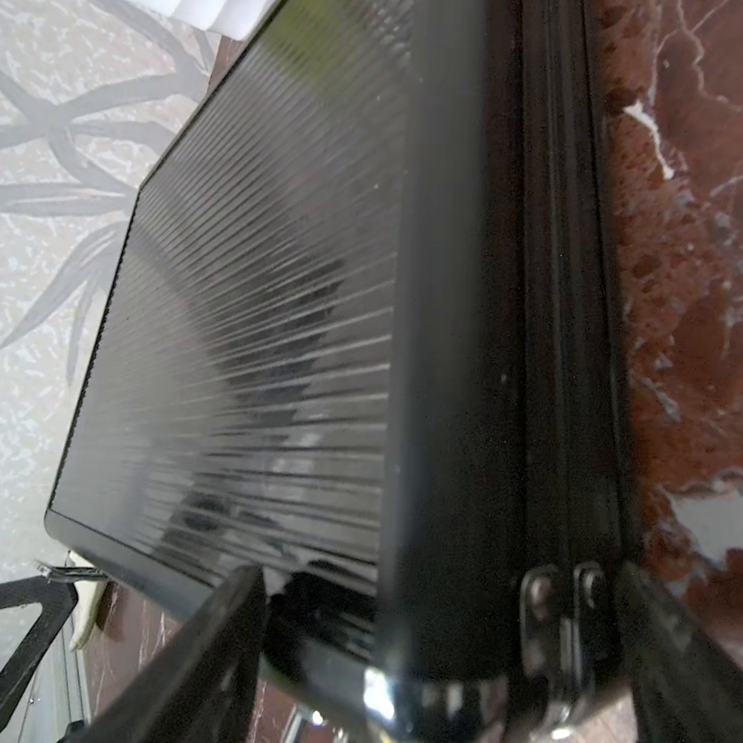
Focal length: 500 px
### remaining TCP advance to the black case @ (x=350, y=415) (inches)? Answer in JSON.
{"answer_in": 0.9}

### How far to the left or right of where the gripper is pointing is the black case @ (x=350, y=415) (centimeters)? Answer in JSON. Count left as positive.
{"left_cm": 1.9}

